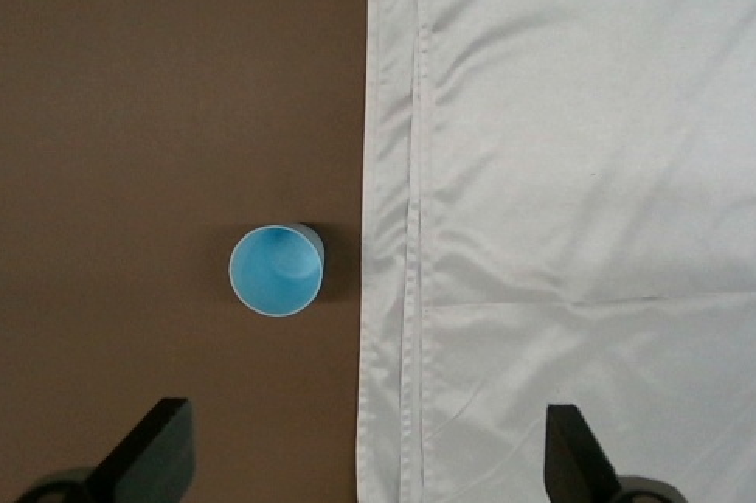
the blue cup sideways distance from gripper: 4.6 in left
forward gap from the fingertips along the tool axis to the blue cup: 16.1 in
